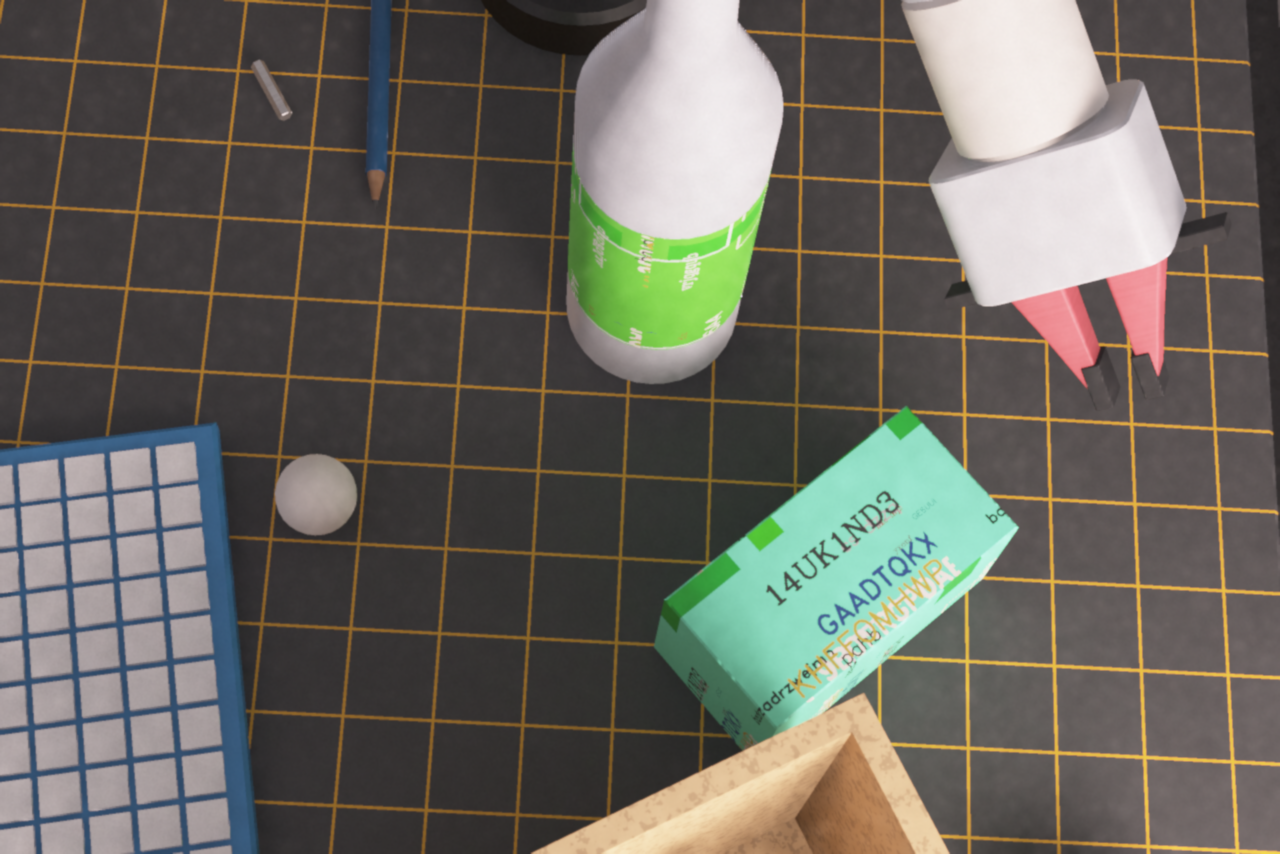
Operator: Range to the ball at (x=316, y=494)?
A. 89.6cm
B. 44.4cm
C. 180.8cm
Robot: A
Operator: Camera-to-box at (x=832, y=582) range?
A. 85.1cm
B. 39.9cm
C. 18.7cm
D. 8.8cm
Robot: A
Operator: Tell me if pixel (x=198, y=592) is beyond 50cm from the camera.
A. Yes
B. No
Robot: A
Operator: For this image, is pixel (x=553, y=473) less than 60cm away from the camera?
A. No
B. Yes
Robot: A
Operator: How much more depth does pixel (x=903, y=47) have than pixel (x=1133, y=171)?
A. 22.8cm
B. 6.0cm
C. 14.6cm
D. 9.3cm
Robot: A
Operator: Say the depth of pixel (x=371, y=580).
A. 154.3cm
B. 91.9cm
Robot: B
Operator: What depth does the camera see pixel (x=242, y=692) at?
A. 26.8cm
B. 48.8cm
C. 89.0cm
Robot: C
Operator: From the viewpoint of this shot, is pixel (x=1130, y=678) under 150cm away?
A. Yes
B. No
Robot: A
